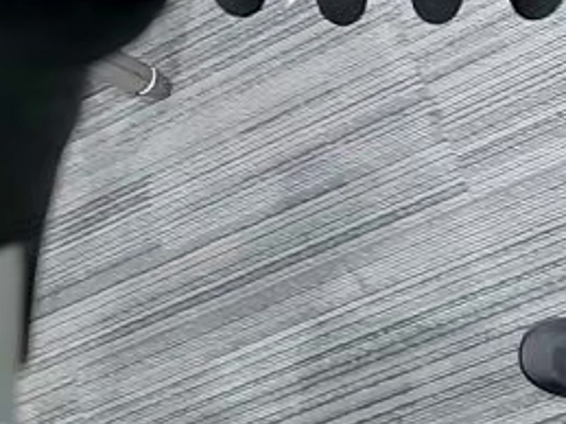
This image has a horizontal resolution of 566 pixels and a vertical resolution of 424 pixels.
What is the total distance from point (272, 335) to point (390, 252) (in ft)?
0.445

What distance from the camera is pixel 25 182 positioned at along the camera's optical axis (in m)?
0.067

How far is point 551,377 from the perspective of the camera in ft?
1.556

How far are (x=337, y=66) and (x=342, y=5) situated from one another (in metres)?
0.462

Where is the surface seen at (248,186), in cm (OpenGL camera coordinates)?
(-3.2, 2.5, -68.0)

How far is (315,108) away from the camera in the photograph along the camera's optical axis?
657 millimetres

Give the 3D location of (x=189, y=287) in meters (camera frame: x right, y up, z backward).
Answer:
(-0.088, -0.071, -0.699)

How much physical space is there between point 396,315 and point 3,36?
0.581 m

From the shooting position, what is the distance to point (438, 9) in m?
0.185

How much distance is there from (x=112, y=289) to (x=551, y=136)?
0.452 metres

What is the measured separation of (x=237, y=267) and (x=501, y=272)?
0.249 m

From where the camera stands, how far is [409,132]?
618mm

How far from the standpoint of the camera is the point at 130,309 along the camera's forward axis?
72.4 cm

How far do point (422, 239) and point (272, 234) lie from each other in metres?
0.146

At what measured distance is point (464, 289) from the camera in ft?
1.940

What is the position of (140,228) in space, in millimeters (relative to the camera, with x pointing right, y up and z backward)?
(-139, -14, -724)

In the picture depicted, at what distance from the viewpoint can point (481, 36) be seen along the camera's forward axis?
1.954 ft

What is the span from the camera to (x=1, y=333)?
7.5 centimetres
